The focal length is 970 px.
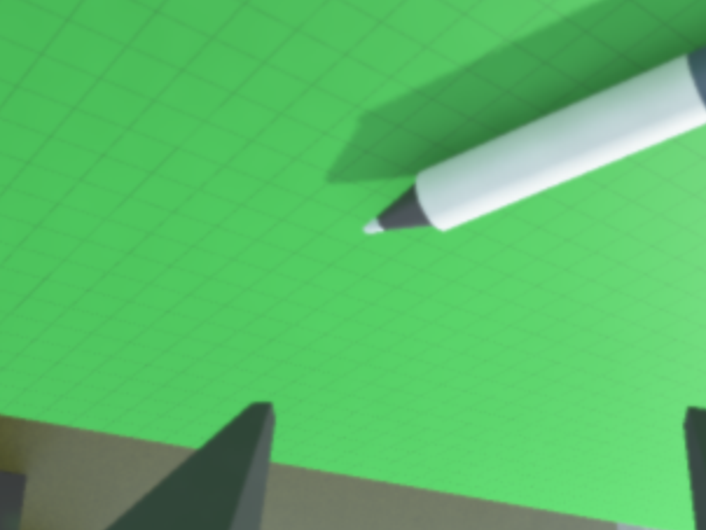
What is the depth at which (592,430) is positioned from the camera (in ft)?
0.931

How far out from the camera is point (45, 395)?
0.793 feet

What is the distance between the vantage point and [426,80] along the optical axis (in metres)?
0.148

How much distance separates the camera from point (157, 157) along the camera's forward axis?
0.536 feet

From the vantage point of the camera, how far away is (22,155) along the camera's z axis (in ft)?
0.532

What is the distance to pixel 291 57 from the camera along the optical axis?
0.470 feet

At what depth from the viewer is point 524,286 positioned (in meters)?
0.205
